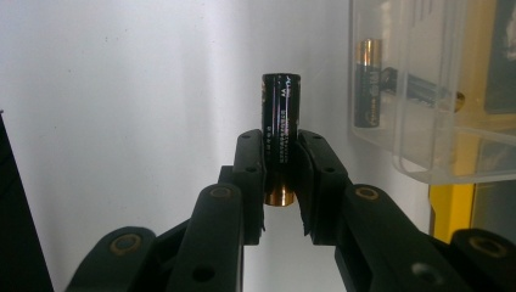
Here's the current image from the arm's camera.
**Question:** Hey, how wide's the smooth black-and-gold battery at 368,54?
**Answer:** 1.3 cm

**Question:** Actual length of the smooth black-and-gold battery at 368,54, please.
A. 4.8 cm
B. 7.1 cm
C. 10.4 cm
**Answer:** A

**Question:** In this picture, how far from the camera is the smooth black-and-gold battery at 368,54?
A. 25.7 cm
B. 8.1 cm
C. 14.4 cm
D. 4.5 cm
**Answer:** C

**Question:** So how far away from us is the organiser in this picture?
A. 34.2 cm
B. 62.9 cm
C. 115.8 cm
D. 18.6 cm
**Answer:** D

